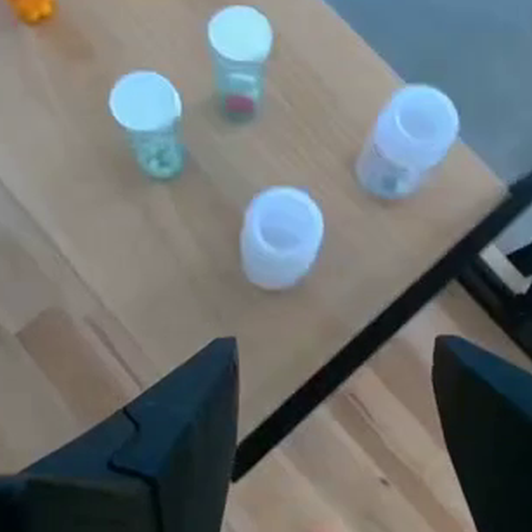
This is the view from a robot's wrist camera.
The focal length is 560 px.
### What width must the gripper clear to close on the white cap @ (240,33)? Answer in cm.
That'd be about 2.6 cm.

### So how far away from us is the white cap @ (240,33) in this picture? Answer in cm.
The depth is 23.4 cm.

